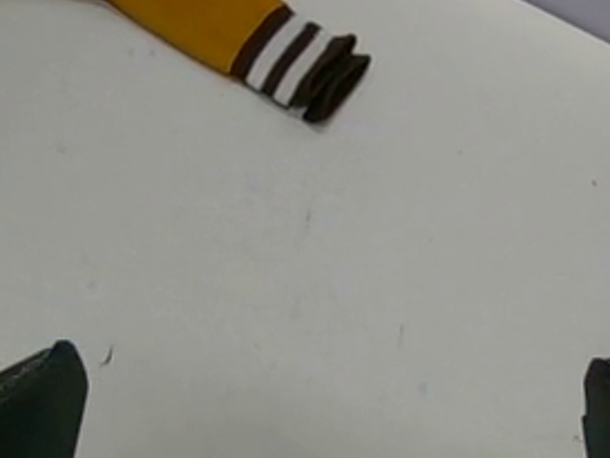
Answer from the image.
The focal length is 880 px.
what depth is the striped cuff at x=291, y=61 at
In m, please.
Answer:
0.556
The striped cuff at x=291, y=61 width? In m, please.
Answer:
0.072
